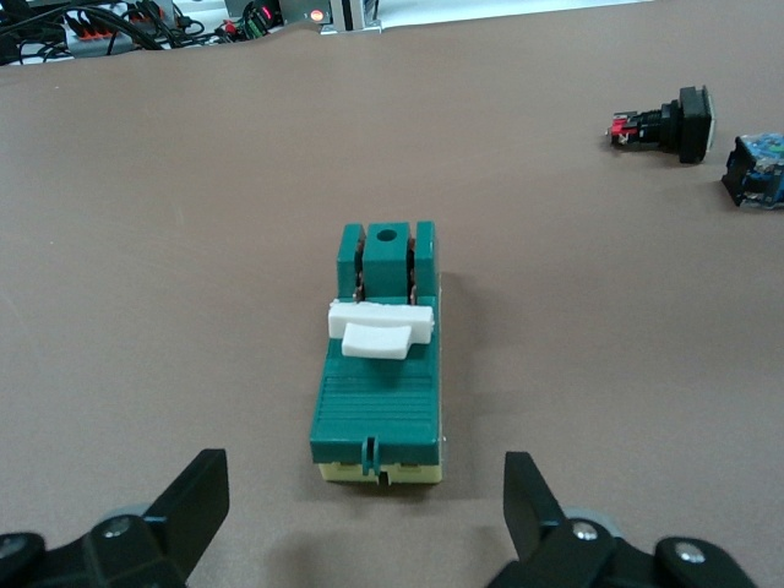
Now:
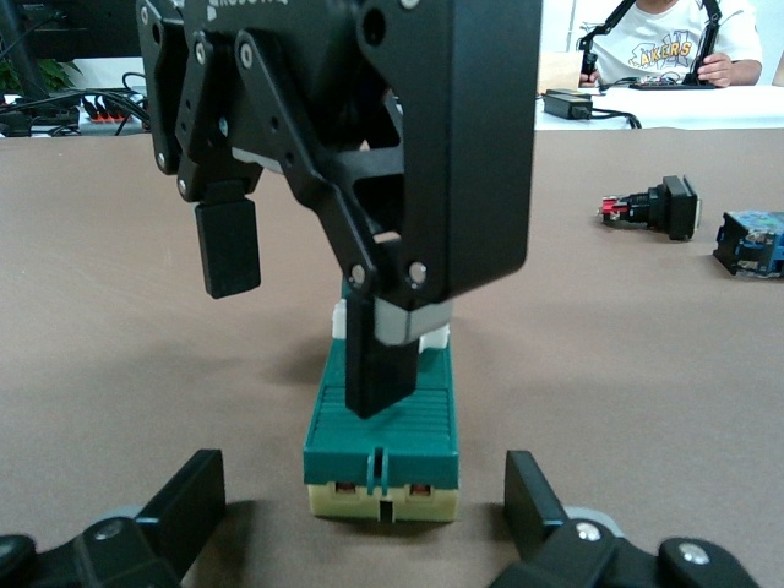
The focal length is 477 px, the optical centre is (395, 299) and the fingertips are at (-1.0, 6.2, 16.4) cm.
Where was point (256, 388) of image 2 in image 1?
[271, 362]
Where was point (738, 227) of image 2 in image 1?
[746, 156]
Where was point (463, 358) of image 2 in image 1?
[454, 319]
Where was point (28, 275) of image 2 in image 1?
[55, 245]
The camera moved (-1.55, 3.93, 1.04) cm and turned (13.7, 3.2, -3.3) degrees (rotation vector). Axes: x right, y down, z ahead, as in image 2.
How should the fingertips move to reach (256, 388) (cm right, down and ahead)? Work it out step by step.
Same point in image 1: (271, 362)
Lens distortion: small
Corrected for the turn = (271, 362) rotated by (-13.7, -3.2, 3.3) degrees = (226, 478)
Shift in y = 478 - 388 = 90 px
Pixels from centre = 478 - 299 = 179 px
Depth = (focal length * move down - pixels from centre * move ahead) / shift = (477 * 3.93 - 179 * 1.04) / 90 = (1874.61 - 186.16) / 90 = 1688.45 / 90 = 18.8 cm
Right of the camera = (x - centre x) * depth / focal length = (256 - 395) * 18.8 / 477 = -5.5 cm
Down from the camera = (y - centre y) * depth / focal length = (388 - 299) * 18.8 / 477 = 3.5 cm
Offset = (right, down, depth) - fingertips = (-5.5, 3.5, 18.8) - (-1.0, 6.2, 16.4) = (-4.5, -2.7, 2.4) cm
Would the fingertips close on that exact spot? no
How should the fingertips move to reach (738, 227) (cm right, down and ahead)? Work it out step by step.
Same point in image 1: (746, 156)
Lens distortion: small
Corrected for the turn = (746, 156) rotated by (-13.7, -3.2, 3.3) degrees = (699, 295)
Shift in y = 295 - 227 = 68 px
Pixels from centre = 295 - 299 = -4 px
Depth = (focal length * move down - pixels from centre * move ahead) / shift = (477 * 3.93 - (-4) * 1.04) / 68 = (1874.61 - (-4.16)) / 68 = 1878.77 / 68 = 27.6 cm
Right of the camera: about 20.1 cm
Down from the camera: about -4.2 cm
Offset = (right, down, depth) - fingertips = (20.1, -4.2, 27.6) - (-1.0, 6.2, 16.4) = (21.1, -10.4, 11.2) cm
Would the fingertips close on that exact spot? no
